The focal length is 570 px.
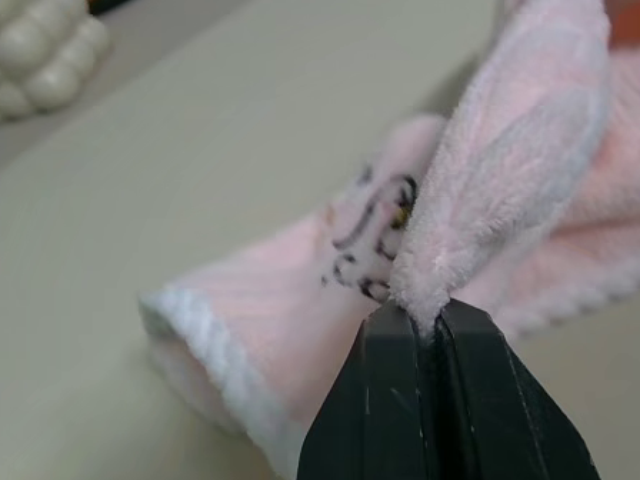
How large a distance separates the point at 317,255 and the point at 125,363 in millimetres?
87

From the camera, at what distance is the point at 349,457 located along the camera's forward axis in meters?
0.061

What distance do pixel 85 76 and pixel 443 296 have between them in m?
0.386

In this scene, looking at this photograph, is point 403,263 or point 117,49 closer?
point 403,263

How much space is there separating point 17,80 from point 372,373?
15.32 inches

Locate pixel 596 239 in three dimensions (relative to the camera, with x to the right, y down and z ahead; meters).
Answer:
(0.079, 0.000, 0.156)

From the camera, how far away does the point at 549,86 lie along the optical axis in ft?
0.402

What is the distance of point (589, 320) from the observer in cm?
15.3

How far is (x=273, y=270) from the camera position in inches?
7.07

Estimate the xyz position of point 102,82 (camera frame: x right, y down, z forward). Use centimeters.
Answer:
(-15.0, -10.9, 40.7)

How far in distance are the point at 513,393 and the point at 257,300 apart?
108 mm

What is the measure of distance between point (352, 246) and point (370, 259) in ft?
0.036

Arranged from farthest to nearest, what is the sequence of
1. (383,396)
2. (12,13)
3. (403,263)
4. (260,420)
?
(12,13) > (260,420) > (403,263) > (383,396)

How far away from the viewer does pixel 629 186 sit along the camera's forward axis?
15.0 cm

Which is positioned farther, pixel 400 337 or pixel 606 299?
pixel 606 299

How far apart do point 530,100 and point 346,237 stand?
0.255ft

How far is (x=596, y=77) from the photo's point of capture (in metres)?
0.139

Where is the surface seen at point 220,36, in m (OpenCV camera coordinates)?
(-0.065, -0.135, 0.387)

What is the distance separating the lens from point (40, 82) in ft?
1.256

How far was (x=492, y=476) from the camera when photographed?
0.058 m

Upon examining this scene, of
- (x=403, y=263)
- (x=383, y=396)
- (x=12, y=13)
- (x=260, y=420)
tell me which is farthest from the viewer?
(x=12, y=13)

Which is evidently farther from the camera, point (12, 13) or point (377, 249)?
point (12, 13)

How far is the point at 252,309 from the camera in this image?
162 millimetres
